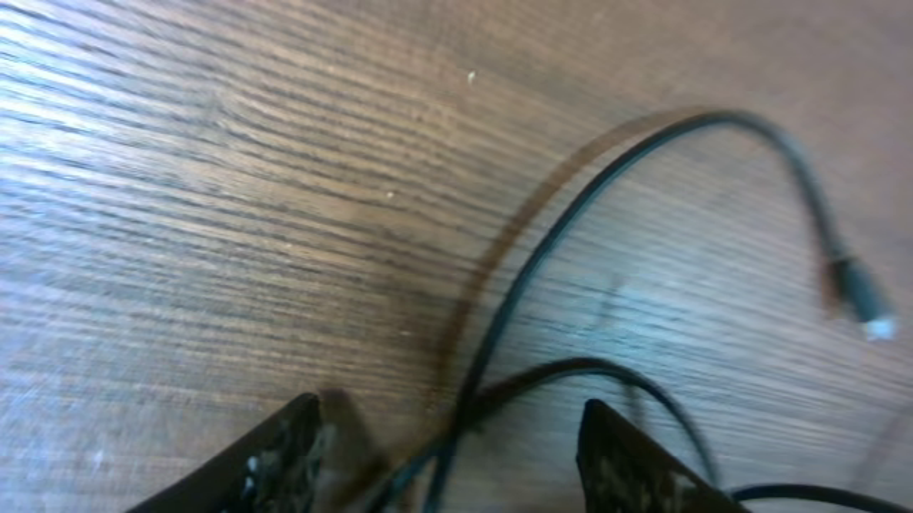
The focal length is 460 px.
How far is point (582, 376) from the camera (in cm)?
12.6
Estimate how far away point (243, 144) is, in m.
0.093
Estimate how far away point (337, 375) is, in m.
0.104
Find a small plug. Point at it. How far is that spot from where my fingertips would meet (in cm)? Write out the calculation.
Where the fingertips would meet: pixel (452, 421), depth ≈ 9.5 cm
Small plug: pixel (858, 287), depth ≈ 15.6 cm
Ahead = object depth - fingertip depth = 15.6 - 9.5 = 6.1 cm
Right of the fingertips ≈ 13.7 cm
Down from the fingertips ≈ -2.4 cm
Straight-line distance = √(ahead² + right² + down²) = √(6.1² + 13.7² + (-2.4)²) = 15.2 cm
